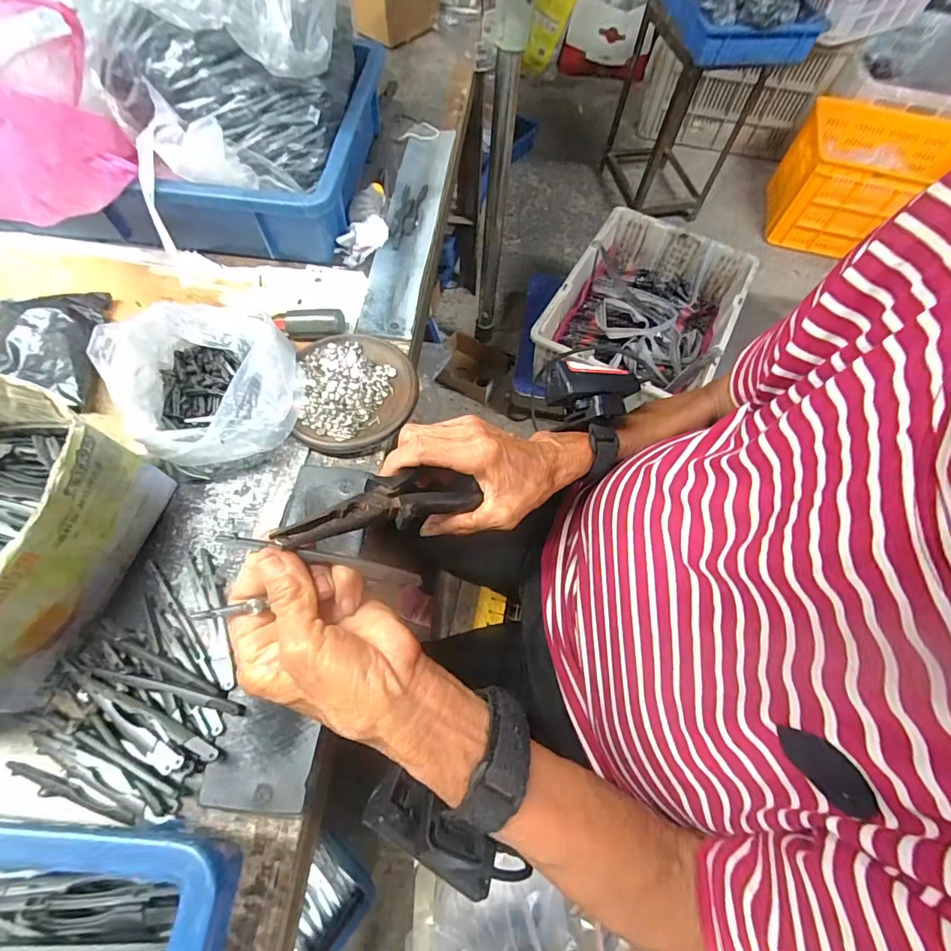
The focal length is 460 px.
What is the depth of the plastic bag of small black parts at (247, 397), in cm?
34.9
